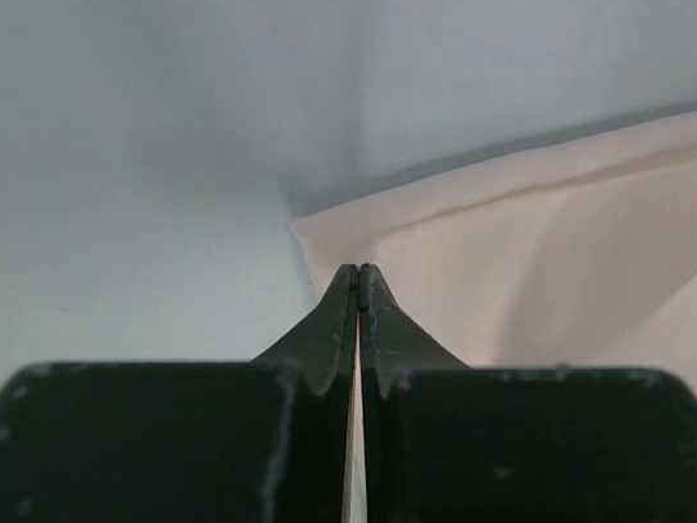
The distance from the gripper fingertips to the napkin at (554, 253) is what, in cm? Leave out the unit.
10
